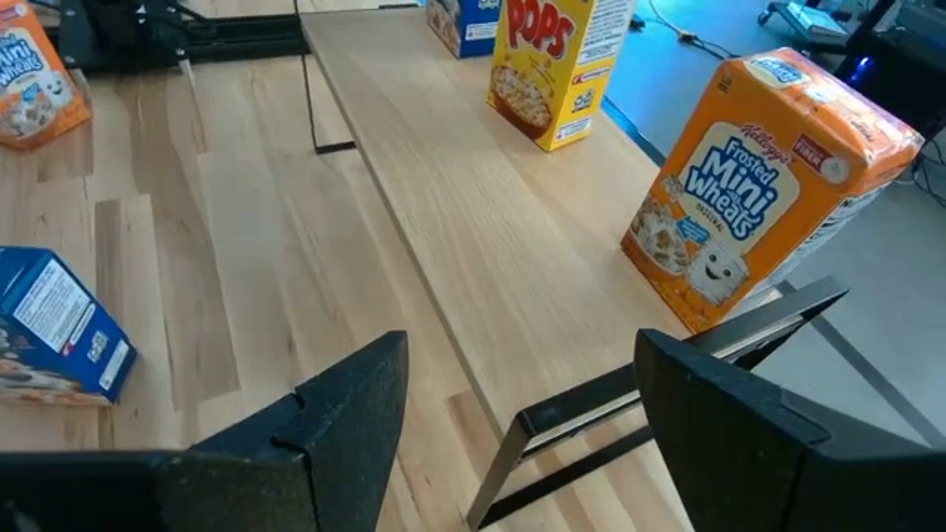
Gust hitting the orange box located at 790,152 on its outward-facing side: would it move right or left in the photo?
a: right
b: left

b

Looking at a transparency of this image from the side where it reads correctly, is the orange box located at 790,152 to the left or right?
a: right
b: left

a

